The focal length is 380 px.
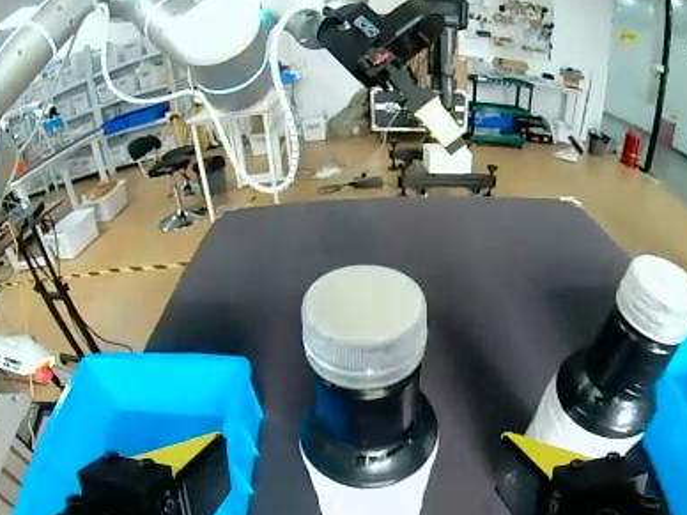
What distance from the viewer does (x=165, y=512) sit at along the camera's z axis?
0.200ft

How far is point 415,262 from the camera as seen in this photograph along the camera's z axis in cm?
48.5

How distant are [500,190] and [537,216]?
2192 millimetres

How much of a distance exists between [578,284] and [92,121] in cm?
495.9

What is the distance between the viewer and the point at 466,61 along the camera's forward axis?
324.6 cm

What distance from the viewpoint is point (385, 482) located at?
12.5cm

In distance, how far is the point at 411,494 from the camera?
0.14 meters

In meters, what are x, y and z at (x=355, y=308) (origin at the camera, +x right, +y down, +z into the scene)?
(0.003, 0.015, 0.109)

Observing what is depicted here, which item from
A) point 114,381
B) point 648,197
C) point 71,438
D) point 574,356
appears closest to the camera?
point 574,356

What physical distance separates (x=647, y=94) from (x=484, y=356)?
4.86 meters

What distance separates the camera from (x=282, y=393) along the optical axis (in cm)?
32.1

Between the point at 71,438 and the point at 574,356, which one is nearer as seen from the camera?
the point at 574,356

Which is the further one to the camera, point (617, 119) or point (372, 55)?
point (617, 119)

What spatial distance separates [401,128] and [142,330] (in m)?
2.88

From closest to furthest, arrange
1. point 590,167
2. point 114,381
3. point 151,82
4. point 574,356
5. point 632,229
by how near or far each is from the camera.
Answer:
point 574,356 → point 114,381 → point 632,229 → point 590,167 → point 151,82

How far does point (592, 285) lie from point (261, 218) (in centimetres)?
52.1

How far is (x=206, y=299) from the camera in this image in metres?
0.45

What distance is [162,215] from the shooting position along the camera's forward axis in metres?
2.60

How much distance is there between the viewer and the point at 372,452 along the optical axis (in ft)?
0.41

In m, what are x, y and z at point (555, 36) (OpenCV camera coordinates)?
(2.429, -2.826, 3.443)

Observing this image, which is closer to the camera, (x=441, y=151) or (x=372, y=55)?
(x=372, y=55)

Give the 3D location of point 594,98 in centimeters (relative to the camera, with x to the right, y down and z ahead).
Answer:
(315.7, -224.1, 378.6)

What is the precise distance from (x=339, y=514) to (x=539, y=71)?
4900mm
